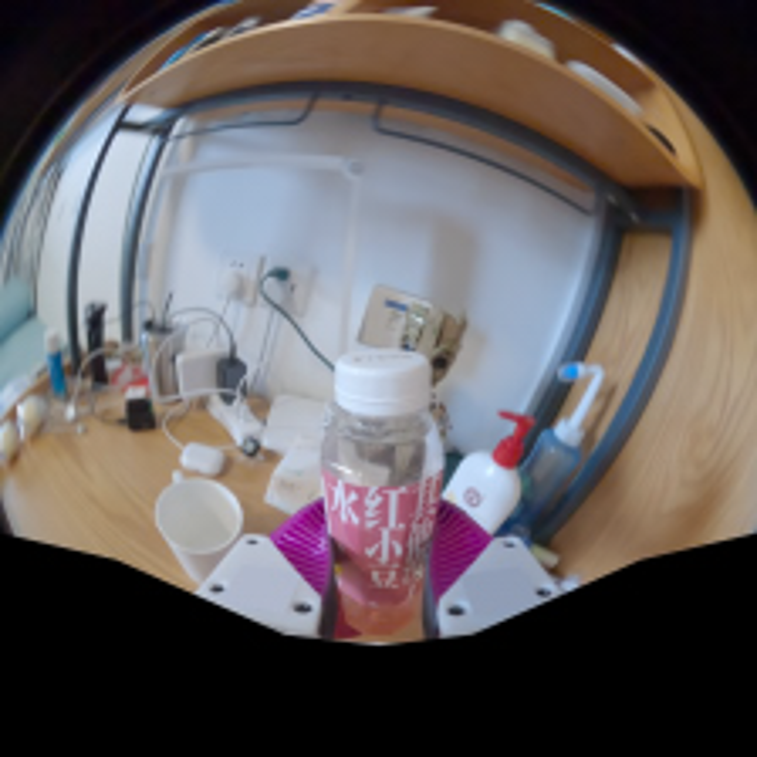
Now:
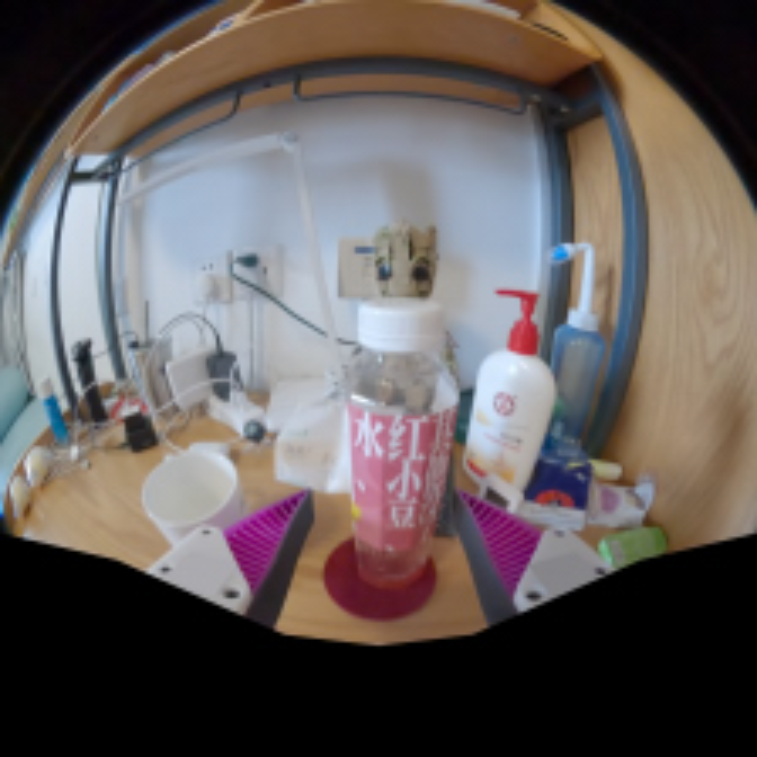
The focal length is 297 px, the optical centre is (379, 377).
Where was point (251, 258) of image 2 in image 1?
[283, 272]
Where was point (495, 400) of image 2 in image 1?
[466, 492]
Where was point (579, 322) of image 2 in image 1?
[564, 435]
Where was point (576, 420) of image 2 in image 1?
[534, 507]
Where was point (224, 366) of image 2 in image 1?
[234, 377]
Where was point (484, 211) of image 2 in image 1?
[517, 291]
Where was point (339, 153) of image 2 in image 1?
[397, 192]
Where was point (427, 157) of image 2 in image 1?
[481, 222]
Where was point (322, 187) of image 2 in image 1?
[370, 223]
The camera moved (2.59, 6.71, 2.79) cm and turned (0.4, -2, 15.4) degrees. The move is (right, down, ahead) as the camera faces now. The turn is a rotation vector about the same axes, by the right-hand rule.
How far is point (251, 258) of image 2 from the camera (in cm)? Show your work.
Same point in image 1: (283, 272)
Lens distortion: too large to triangulate
Depth ≈ 39.6 cm
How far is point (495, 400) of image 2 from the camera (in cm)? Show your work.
Same point in image 1: (466, 492)
Lens distortion: too large to triangulate
Depth ≈ 23.7 cm
